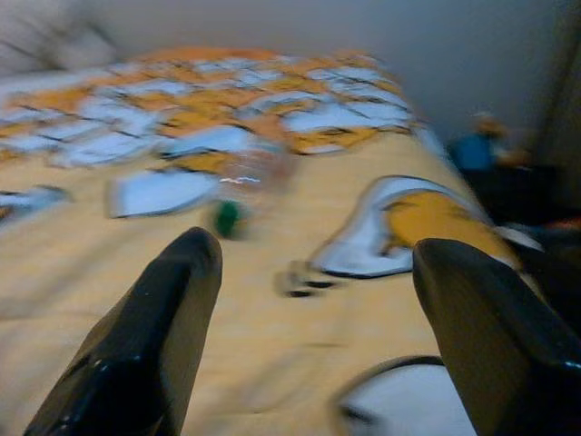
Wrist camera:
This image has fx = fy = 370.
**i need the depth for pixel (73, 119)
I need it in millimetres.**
708 millimetres

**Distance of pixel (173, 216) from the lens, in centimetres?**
34.8 centimetres

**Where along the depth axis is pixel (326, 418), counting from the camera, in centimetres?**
20.8 centimetres

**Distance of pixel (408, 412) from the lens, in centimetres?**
20.4 centimetres

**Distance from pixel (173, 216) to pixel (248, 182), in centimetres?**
7.7 centimetres

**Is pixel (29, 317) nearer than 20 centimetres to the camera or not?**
no

